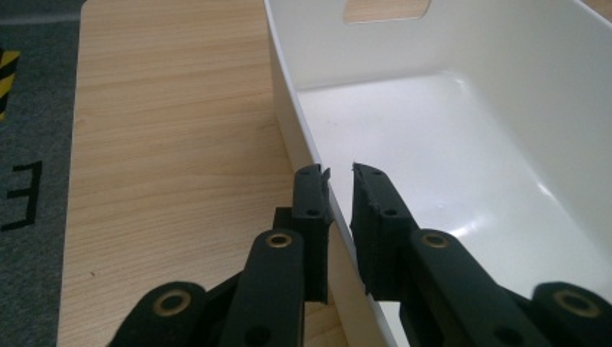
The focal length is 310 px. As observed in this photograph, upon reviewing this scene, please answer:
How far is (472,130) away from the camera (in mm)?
252

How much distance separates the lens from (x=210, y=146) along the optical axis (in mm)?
227

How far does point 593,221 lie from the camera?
0.673 feet

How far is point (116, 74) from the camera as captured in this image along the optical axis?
0.255 metres

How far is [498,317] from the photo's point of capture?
4.9 centimetres

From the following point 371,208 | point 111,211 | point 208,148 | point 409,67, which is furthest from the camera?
point 409,67

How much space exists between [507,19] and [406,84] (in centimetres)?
8.5

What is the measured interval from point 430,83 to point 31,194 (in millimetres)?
1009

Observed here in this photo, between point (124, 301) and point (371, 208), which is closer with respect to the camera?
point (371, 208)

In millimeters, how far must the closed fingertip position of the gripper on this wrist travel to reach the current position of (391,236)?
41

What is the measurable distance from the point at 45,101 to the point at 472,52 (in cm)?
121.2

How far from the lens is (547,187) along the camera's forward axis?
0.226m

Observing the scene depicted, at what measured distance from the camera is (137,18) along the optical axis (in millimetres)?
297

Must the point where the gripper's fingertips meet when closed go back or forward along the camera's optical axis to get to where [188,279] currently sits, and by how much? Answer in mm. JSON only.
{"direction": "forward", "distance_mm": 63}

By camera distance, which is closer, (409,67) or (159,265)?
(159,265)

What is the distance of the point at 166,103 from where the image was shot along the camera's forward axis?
0.800ft

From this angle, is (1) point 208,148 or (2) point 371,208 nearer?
(2) point 371,208

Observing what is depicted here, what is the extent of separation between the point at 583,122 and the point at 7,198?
1.138m

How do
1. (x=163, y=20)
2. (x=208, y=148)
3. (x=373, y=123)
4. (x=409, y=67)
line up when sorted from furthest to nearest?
1. (x=163, y=20)
2. (x=409, y=67)
3. (x=373, y=123)
4. (x=208, y=148)

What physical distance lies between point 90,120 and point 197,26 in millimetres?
135

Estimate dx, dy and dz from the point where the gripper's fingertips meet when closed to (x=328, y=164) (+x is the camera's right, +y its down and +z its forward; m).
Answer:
(0.006, -0.014, 0.113)

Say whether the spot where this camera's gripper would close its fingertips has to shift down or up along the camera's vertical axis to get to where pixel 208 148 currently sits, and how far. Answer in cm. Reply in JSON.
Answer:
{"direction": "up", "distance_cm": 2.6}

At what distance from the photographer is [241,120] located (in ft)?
0.794

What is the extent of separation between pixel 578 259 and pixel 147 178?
285mm

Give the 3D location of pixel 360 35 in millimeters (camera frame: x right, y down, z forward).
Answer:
(41, -106, 240)

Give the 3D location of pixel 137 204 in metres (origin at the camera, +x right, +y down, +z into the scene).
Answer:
(-0.107, 0.020, 0.198)

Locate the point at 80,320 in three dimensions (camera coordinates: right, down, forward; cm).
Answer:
(-11.8, 7.6, 16.1)
